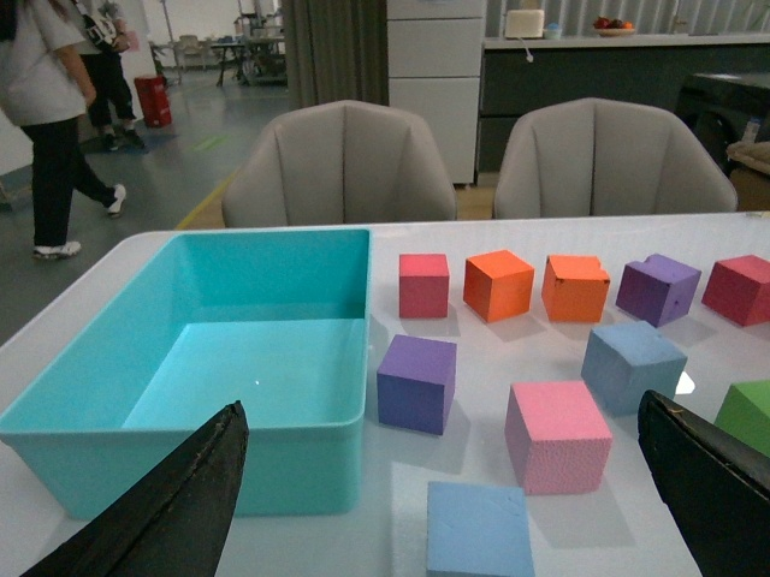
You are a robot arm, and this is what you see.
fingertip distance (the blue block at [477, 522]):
22.0 cm
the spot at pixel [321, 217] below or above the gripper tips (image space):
above
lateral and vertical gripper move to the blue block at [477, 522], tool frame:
4.6 cm to the right; 19.0 cm down
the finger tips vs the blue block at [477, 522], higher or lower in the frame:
higher
